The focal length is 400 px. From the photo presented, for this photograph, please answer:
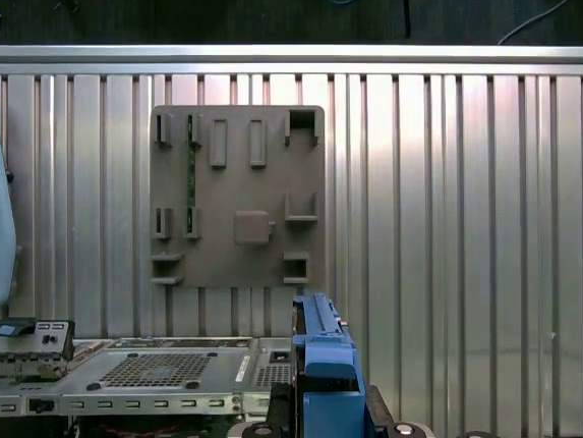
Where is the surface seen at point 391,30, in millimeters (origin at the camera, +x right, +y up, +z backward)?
(327, 619, -1322)

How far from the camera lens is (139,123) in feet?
1.619

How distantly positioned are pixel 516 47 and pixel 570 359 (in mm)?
393

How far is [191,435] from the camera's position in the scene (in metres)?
0.104

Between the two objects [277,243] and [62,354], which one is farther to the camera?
[277,243]

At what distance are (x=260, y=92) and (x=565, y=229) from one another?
412mm

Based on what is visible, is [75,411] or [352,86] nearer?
[75,411]

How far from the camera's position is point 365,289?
48.7cm

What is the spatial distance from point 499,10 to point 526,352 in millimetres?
1273

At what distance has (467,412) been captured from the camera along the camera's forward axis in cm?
48.0

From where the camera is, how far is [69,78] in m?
0.498

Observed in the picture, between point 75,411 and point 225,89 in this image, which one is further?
point 225,89

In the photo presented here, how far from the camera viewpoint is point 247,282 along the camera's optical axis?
1.582 feet

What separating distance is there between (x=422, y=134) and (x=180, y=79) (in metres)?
0.303

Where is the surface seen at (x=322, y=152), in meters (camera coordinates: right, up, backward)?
(0.037, 0.080, -0.487)

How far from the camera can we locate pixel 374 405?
0.433 ft

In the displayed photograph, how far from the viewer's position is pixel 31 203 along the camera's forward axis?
1.610 ft

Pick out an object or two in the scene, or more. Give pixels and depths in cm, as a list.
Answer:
- blue side rail (323, 364): 13.5 cm
- grey fixture plate (236, 263): 48.3 cm
